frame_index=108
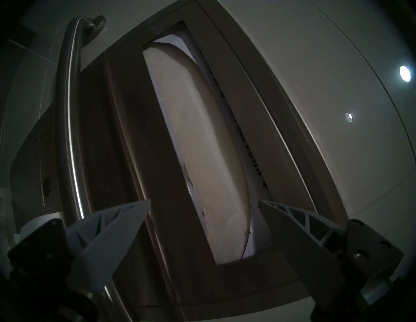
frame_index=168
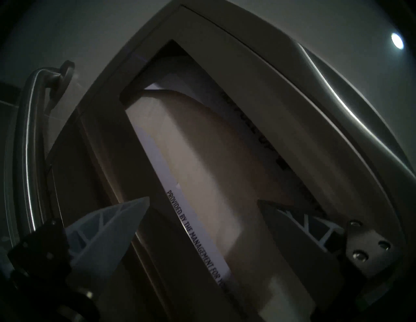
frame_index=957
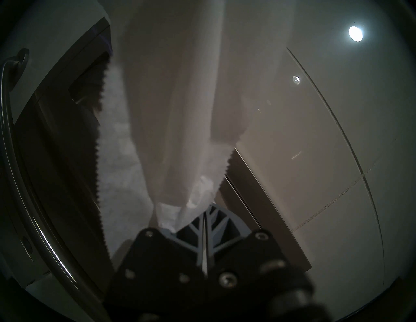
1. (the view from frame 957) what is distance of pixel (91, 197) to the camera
0.192 m.
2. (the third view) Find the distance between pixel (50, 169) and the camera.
Looks like 0.194 m.
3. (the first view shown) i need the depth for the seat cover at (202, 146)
Close to 0.186 m.
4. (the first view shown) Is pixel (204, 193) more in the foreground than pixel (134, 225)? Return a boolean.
False
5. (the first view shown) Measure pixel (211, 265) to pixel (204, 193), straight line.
0.077 m
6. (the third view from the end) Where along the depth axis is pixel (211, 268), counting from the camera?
0.157 m from the camera.
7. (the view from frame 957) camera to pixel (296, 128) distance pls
Pixel (296, 128) sits about 0.172 m away.
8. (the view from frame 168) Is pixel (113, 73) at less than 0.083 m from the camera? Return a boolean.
False
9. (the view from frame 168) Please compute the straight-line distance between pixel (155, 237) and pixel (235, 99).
Around 0.118 m, point to point.
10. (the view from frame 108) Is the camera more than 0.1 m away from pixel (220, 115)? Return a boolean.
True
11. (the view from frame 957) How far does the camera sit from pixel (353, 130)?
The camera is 0.166 m from pixel (353, 130).
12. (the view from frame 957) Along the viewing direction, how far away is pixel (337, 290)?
Looks like 0.177 m.
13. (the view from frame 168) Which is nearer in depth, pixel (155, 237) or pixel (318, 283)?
Pixel (318, 283) is closest.
